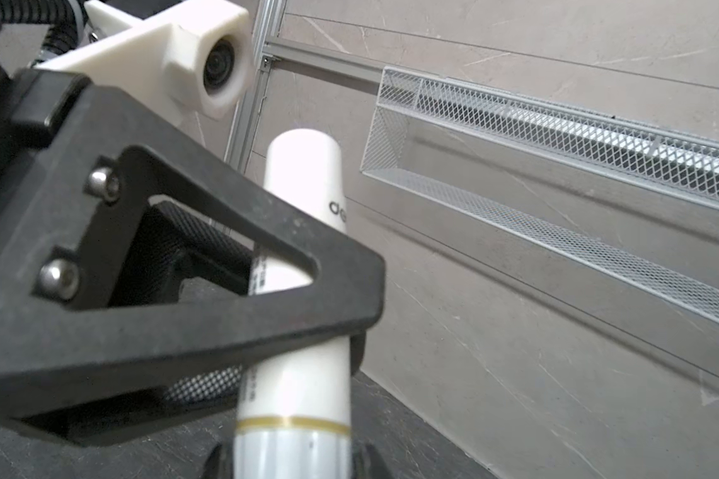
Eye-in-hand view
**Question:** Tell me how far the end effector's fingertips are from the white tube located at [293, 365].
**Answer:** About 0.023 m.

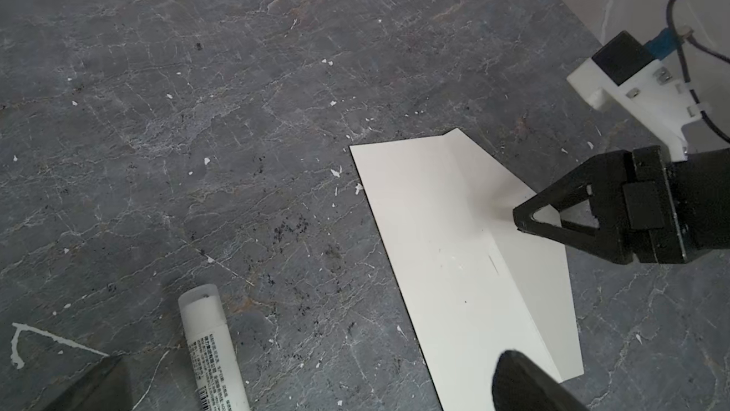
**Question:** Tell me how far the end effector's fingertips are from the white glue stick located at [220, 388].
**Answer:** About 0.146 m.

